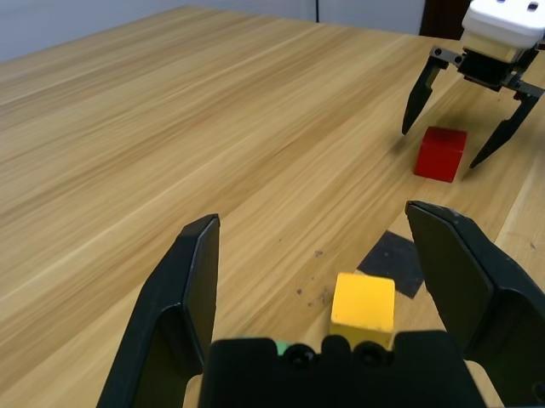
### For a 5 centimetres opening, is the red block at x=441, y=149 narrow enough? Yes or no?
yes

### Quick check: how far is the red block at x=441, y=149 from the small matte yellow cube at x=362, y=314? Tell me briefly.
Roughly 20.2 centimetres.

### Distance of the red block at x=441, y=149 from the lens? Answer in a sentence.
I'd estimate 32.0 centimetres.

